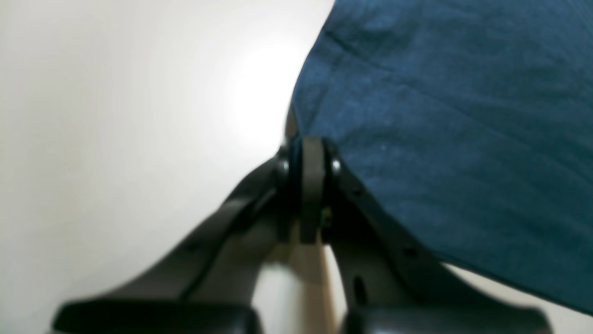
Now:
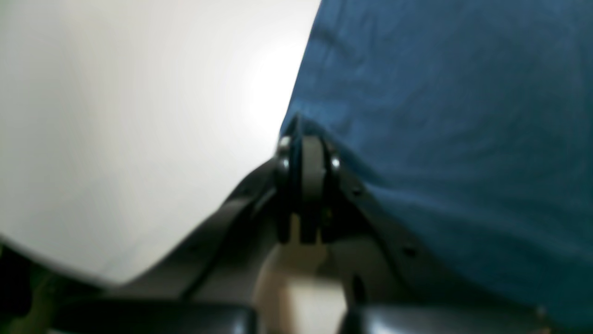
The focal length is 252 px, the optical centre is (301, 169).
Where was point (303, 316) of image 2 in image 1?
out of view
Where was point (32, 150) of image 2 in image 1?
out of view
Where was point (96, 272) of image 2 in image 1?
out of view
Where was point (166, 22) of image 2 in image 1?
out of view
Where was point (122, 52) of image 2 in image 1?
out of view
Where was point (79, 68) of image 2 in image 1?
out of view
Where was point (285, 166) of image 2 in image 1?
on the gripper
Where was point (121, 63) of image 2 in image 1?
out of view
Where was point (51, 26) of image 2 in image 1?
out of view
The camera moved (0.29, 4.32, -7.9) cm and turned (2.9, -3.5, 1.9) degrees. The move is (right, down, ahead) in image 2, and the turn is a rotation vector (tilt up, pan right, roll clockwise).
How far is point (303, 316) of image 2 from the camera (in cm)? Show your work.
Match in image 1: out of view, so can't triangulate
Depth by eye ~ 15.5 cm
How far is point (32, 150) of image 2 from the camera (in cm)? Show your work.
Match in image 1: out of view, so can't triangulate
Depth by eye ~ 16.9 cm
